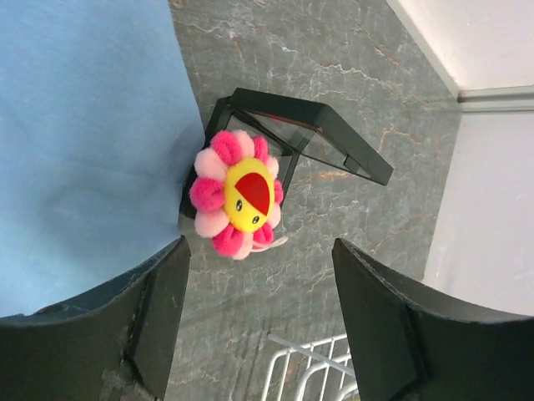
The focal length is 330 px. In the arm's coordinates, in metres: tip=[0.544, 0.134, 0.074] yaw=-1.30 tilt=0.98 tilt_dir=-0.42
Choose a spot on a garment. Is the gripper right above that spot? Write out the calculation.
Garment: at (103, 133)
Spot straight below the gripper: (228, 236)
Gap right in the image ≈ -0.054 m
Gap up in the image ≈ 0.050 m
Image right, in the arm's axes = (cos(yaw), sin(yaw)) = (cos(-1.30), sin(-1.30)) = (0.267, -0.964)
Image up, in the arm's axes = (-sin(yaw), cos(yaw)) = (0.964, 0.267)
Move = gap right × image right + gap up × image up = -0.054 × (0.267, -0.964) + 0.050 × (0.964, 0.267) = (0.034, 0.065) m
Goal = tip + move = (0.544, 0.134) + (0.034, 0.065) = (0.578, 0.199) m
Length of the move = √(0.034² + 0.065²) = 0.073 m
Lined up (within 0.02 m)? 0.073 ≥ 0.02, so no
